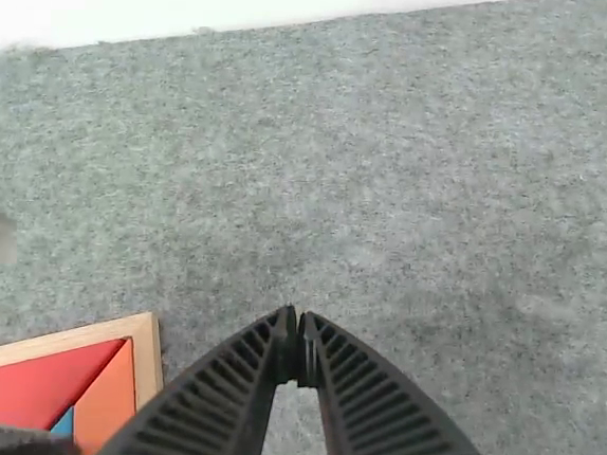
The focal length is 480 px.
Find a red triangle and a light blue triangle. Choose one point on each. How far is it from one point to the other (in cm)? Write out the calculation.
Red triangle: at (29, 394), depth ≈ 20.5 cm
Light blue triangle: at (63, 426), depth ≈ 19.8 cm
Gap in the image plane ≈ 2.2 cm
Depth gap = 20.5 - 19.8 = 0.7 cm
Distance = √(gap in the image plane² + depth gap²) = √(2.2² + 0.7²) = 2.3 cm
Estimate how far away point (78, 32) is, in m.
0.34
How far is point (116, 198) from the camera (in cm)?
26.9
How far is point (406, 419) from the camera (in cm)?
8.9
